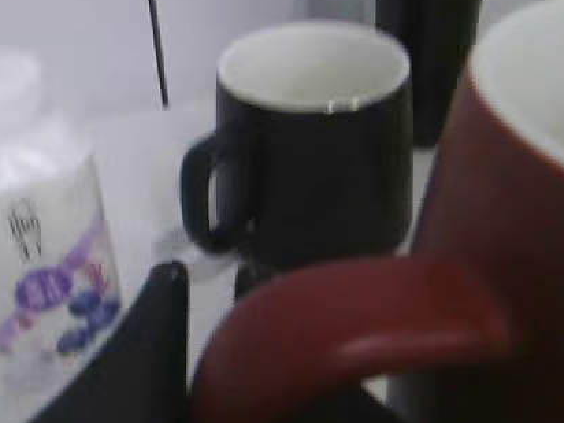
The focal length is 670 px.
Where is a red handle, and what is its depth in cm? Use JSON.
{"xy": [326, 326], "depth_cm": 6.8}
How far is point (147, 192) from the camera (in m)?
0.36
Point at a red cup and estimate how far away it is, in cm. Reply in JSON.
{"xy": [505, 308], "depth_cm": 6.9}
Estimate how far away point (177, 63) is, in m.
0.43
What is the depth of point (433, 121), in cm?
36.0
